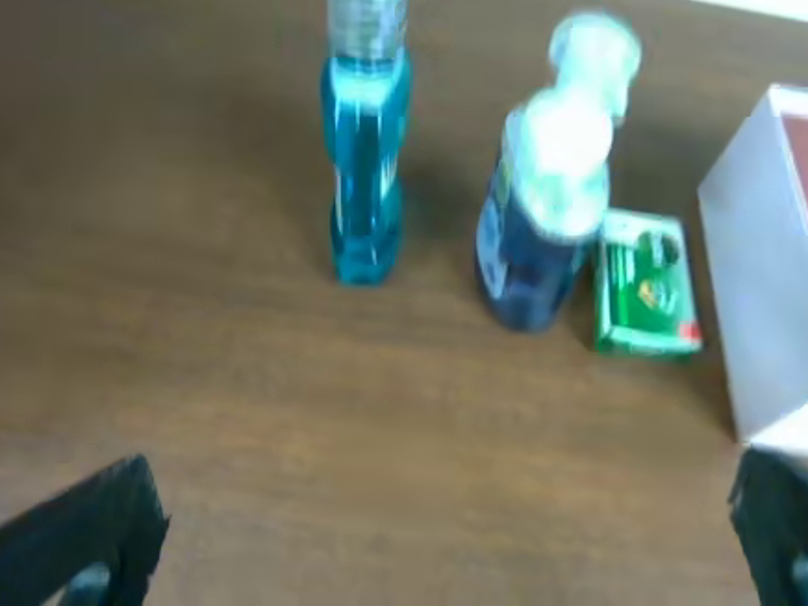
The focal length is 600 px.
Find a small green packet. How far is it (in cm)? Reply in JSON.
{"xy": [643, 282], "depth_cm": 34.4}
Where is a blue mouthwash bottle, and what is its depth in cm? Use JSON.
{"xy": [366, 125], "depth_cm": 25.4}
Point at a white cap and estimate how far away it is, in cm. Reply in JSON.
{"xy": [599, 52], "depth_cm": 24.5}
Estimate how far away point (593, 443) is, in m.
0.314
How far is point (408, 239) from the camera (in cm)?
37.4
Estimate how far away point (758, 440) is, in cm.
31.9
